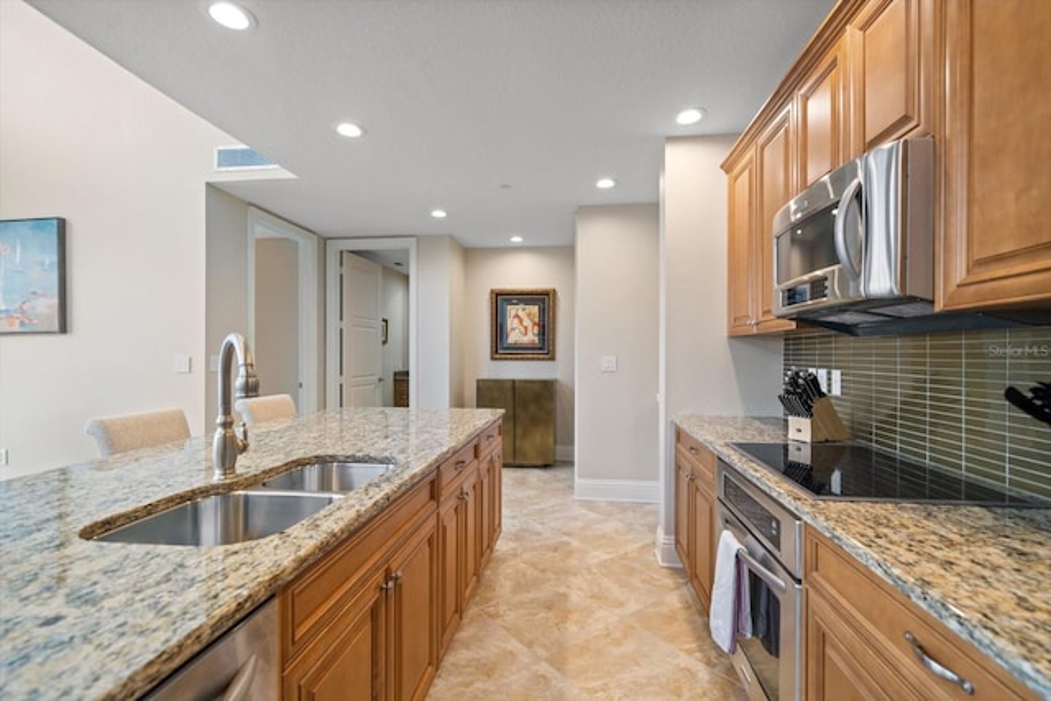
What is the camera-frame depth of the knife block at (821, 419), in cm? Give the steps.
Edges: (787, 430), (847, 430)
Actual size across the line of sight ~ 25.3 cm
Size in pixels = 847 - 787 = 60 px
Focal length ~ 450 px
Distance = focal length * actual size / size in pixels = 450 * 25.3 / 60 = 189.8 cm
